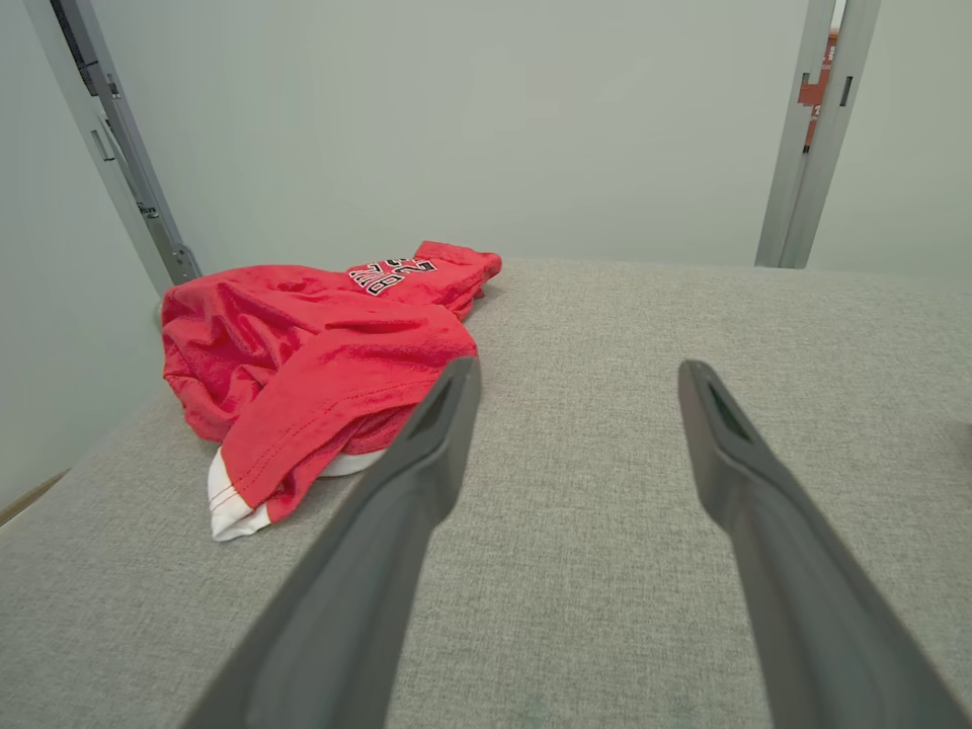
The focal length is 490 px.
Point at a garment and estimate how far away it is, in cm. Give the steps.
Pixel: (309, 350)
Opposite edges: (185, 418), (466, 331)
Size in the image = √((466 - 185)² + (418 - 331)²) = 294 px
Actual size ≈ 15.1 cm
Depth = focal length × actual size / size in the image = 490 × 15.1 / 294 = 25.2 cm
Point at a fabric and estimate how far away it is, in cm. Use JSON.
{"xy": [579, 629], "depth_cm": 18.1}
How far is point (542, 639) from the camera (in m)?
0.179
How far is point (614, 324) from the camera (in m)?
0.345
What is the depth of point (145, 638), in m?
0.182
